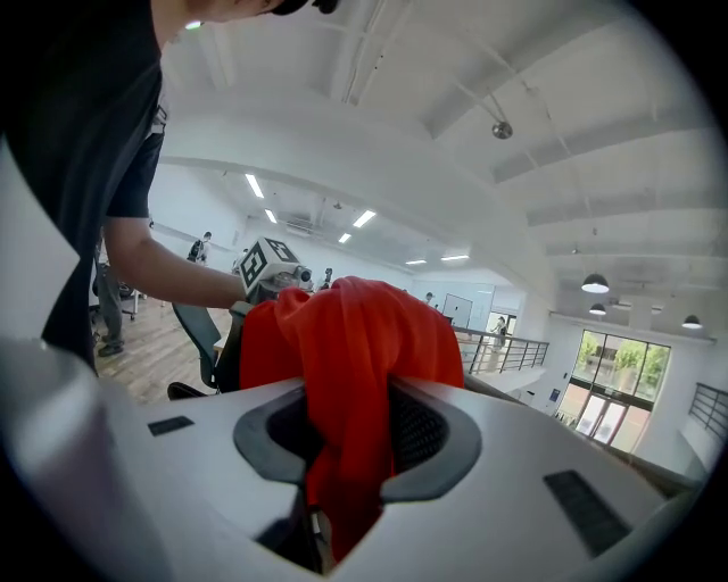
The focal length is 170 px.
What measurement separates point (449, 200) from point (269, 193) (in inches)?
192.42

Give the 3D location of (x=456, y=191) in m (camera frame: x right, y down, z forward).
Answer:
(1.481, -1.560, 2.288)

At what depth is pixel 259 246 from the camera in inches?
8.85

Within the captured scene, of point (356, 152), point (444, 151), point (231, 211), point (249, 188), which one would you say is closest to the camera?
point (356, 152)

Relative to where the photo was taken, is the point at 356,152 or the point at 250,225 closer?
the point at 356,152

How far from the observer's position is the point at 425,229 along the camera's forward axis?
2.294m

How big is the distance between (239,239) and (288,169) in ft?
16.080

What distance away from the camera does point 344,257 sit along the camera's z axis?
5.480 meters

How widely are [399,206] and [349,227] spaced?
11.284ft

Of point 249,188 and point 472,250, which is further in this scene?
point 249,188

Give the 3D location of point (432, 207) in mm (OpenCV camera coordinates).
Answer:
(998, -1182, 2203)

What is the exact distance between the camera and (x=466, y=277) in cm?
499.9

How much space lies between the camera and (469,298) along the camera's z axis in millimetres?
4980

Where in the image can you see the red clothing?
(342, 330)

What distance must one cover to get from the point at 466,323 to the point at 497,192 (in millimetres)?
3807

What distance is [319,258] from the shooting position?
5.351 meters

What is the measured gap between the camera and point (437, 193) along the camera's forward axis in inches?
86.24

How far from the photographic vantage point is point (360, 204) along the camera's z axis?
6.619 feet
